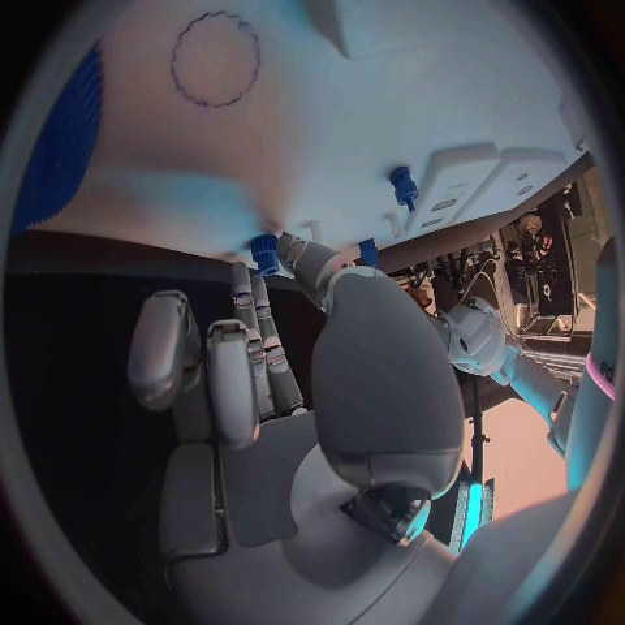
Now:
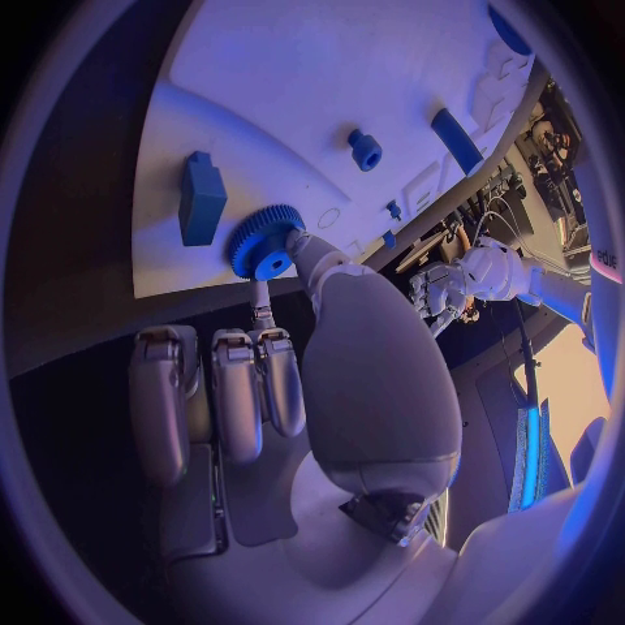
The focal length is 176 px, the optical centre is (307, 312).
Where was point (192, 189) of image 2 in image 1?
moved
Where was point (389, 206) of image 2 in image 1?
[399, 175]
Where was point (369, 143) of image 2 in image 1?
moved
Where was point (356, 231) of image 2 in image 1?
[316, 193]
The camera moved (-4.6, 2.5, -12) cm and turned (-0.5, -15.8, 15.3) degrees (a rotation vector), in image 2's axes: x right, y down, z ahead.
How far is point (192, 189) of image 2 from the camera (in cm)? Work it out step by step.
In image 1: it moved, so can't triangulate
Depth ≈ 4.5 cm
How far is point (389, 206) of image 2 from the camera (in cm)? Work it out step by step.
In image 1: (399, 175)
Lens distortion: too large to triangulate
Depth ≈ 18.8 cm
